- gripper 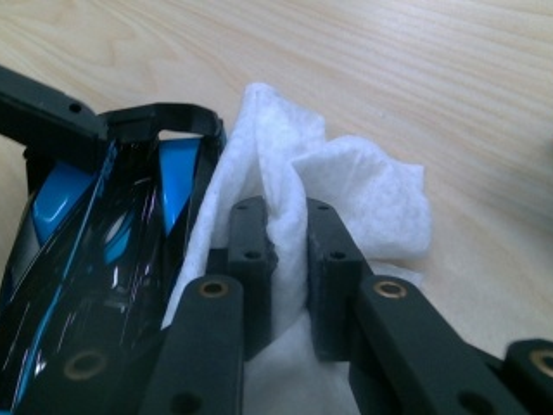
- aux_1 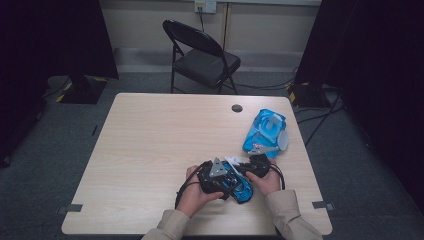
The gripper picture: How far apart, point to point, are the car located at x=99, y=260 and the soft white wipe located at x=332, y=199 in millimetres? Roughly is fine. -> 64 millimeters
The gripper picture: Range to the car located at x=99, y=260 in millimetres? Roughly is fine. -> 98 millimeters
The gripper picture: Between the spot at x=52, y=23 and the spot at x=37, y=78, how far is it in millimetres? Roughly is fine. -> 58 millimeters
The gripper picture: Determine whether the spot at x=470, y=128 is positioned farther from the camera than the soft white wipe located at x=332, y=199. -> yes
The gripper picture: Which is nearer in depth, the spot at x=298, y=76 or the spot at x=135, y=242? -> the spot at x=135, y=242
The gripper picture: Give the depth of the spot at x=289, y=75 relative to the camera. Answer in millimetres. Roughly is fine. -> 161 millimeters
